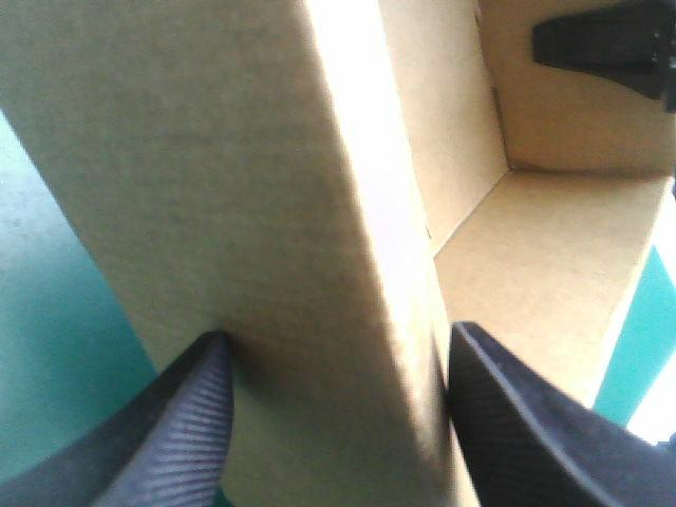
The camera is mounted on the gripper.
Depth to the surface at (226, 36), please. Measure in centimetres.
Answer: roughly 7.5 cm
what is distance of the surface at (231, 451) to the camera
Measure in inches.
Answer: roughly 6.1 in
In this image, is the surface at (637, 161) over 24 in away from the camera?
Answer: no
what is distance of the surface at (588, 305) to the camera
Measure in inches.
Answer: roughly 8.9 in
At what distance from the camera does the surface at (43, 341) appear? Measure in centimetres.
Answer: roughly 27.5 cm
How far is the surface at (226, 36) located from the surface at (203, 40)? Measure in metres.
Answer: roughly 0.005 m
